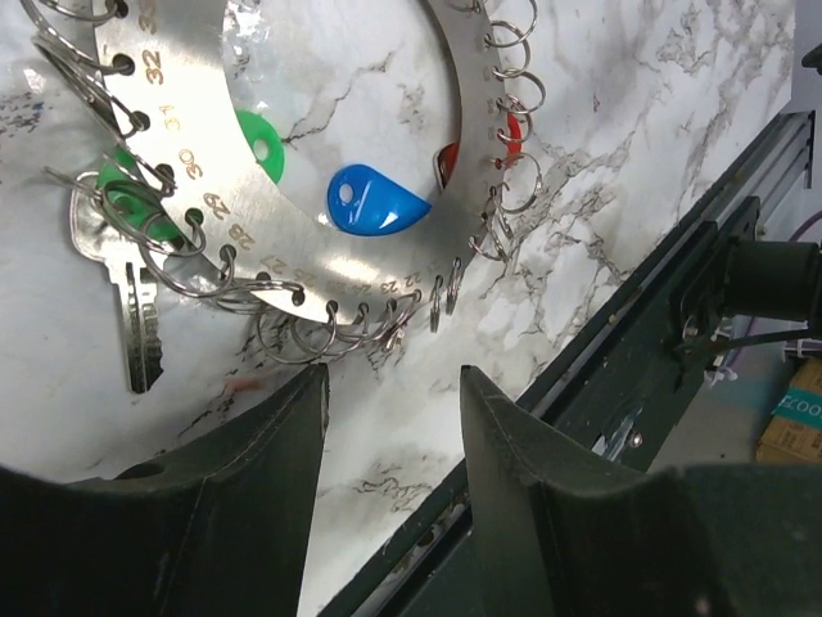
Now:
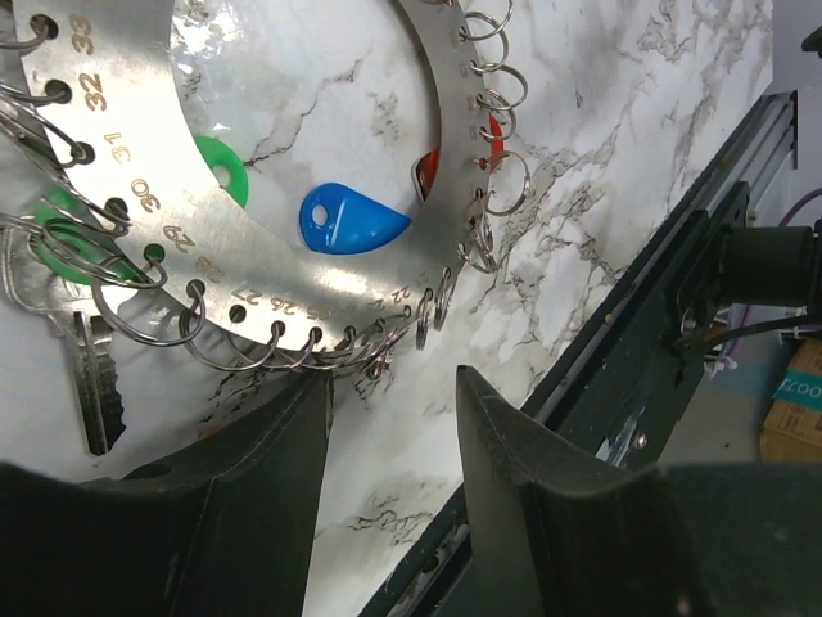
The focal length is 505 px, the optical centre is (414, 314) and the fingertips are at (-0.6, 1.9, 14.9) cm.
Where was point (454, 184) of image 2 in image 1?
[470, 180]
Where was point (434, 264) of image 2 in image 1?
[446, 253]
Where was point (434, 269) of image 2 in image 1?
[445, 258]
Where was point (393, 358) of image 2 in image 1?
[405, 335]
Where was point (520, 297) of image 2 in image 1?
[528, 288]
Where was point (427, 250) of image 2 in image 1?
[439, 239]
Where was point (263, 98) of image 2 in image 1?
[303, 81]
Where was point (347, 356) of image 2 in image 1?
[361, 333]
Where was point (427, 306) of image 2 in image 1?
[437, 292]
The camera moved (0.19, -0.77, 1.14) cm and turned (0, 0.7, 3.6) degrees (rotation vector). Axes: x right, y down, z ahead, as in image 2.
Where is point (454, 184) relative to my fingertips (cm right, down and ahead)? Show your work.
Same point in image 1: (470, 180)
Lens distortion: small
Corrected for the turn = (470, 180) rotated by (0, -0.7, -3.6) degrees = (455, 177)
Parallax in y = 177 - 184 = -7 px, too small to triangulate
Estimated depth: about 17.6 cm
Right of the camera = (x - centre x) * depth / focal length = (454 - 414) * 17.6 / 505 = 1.4 cm
Down from the camera = (y - centre y) * depth / focal length = (184 - 314) * 17.6 / 505 = -4.5 cm
From the fingertips = (right, down, depth) - fingertips = (1.4, -4.5, 17.6) - (-0.6, 1.9, 14.9) = (2.0, -6.4, 2.7) cm
Between the fingers? no
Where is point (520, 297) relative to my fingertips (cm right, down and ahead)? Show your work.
Same point in image 1: (528, 288)
Lens distortion: small
Corrected for the turn = (528, 288) rotated by (0, -0.7, -3.6) degrees = (520, 281)
Parallax in y = 281 - 297 = -16 px
Pixels from centre = 281 - 314 = -33 px
Depth = (focal length * move down - pixels from centre * move ahead) / parallax = (505 * (-0.77) - (-33) * 1.14) / (-16) = (-388.85 - (-37.62)) / (-16) = -351.23 / (-16) = 22.0 cm
Right of the camera = (x - centre x) * depth / focal length = (520 - 414) * 22.0 / 505 = 4.6 cm
Down from the camera = (y - centre y) * depth / focal length = (297 - 314) * 22.0 / 505 = -0.7 cm
From the fingertips = (right, down, depth) - fingertips = (4.6, -0.7, 22.0) - (-0.6, 1.9, 14.9) = (5.2, -2.6, 7.1) cm
Between the fingers? no
